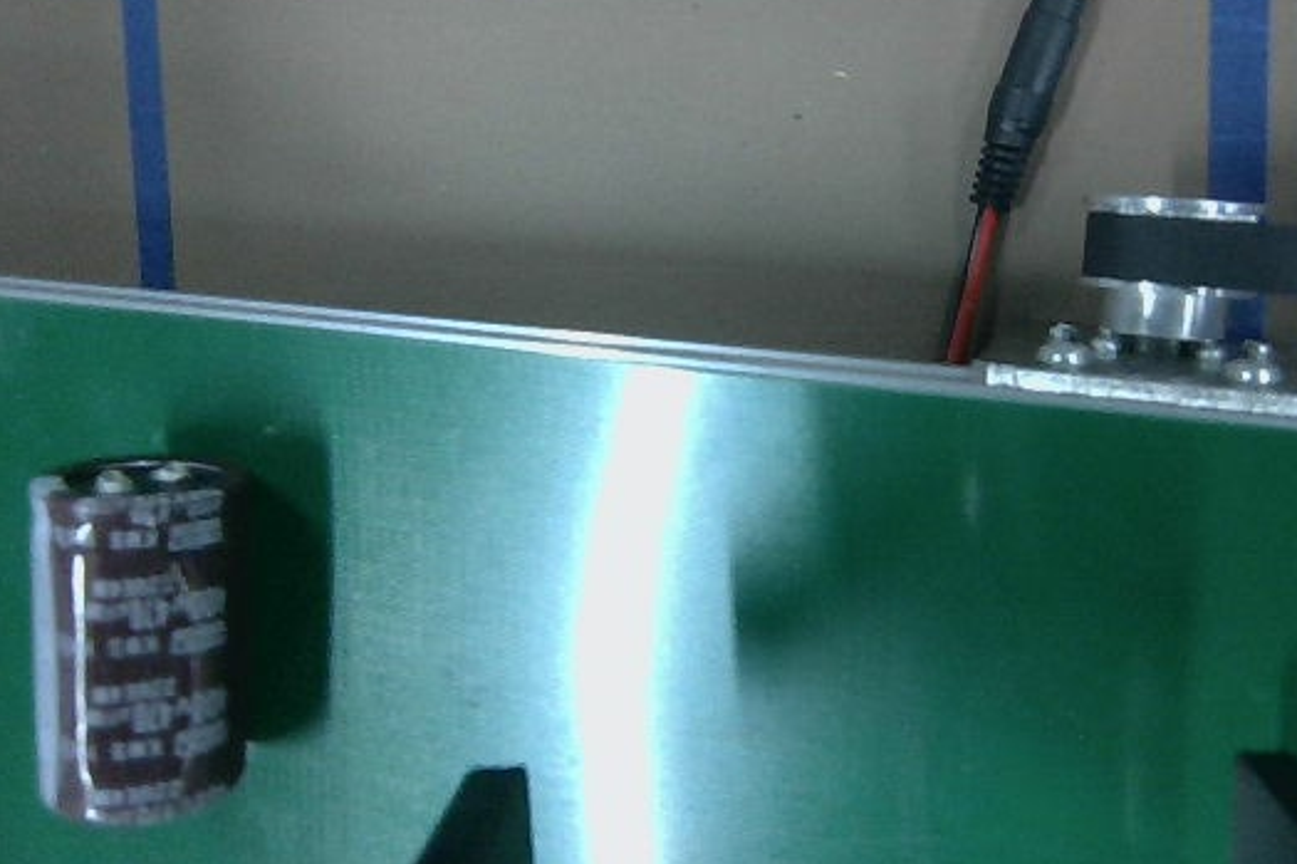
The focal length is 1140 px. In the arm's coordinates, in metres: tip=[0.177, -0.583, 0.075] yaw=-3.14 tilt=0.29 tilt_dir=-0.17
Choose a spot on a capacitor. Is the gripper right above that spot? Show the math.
Capacitor: at (134, 555)
Going straight down, the gripper lands at: (882, 767)
Offset right in the image: about -0.112 m
Offset up in the image: about 0.030 m
Image right, in the arm's axes = (cos(yaw), sin(yaw)) = (cos(-3.14), sin(-3.14)) = (-1.000, -0.002)
Image up, in the arm's axes = (-sin(yaw), cos(yaw)) = (0.002, -1.000)
Move = offset right * image right + offset up * image up = -0.112 * (-1.000, -0.002) + 0.030 * (0.002, -1.000) = (0.112, -0.030) m
New position = tip + move = (0.177, -0.583) + (0.112, -0.030) = (0.289, -0.613) m
Distance to move = sqrt(0.112^2 + (-0.030)^2) = 0.116 m
Lined up (within 0.02 m)? 0.116 >= 0.02, so no
